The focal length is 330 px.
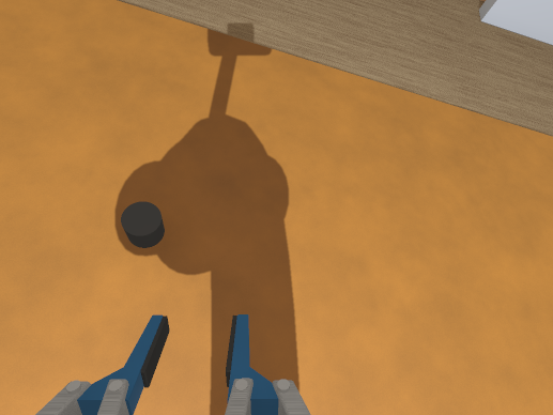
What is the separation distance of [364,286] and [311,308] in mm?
52

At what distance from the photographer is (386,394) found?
9.59 inches

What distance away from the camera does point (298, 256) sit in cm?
28.2

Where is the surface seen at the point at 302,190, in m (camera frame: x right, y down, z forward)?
(0.024, -0.016, 0.315)

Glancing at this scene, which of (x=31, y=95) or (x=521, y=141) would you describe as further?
(x=521, y=141)

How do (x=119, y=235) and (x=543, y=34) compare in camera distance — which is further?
(x=543, y=34)

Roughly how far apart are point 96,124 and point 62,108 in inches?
1.41

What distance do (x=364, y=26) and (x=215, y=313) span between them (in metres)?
1.718

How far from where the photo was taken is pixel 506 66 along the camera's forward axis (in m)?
1.688

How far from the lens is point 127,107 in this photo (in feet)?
1.049

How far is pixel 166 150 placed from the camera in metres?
0.305

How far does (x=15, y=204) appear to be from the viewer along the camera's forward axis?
0.829ft

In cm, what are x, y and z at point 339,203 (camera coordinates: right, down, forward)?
(6.0, -0.3, 31.7)

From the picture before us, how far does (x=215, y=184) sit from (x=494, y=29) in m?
2.191

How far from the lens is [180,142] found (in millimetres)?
313

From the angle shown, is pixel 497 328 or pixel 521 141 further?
pixel 521 141

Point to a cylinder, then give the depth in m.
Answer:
(142, 224), 0.242 m

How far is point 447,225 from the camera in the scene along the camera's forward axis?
33.2 cm
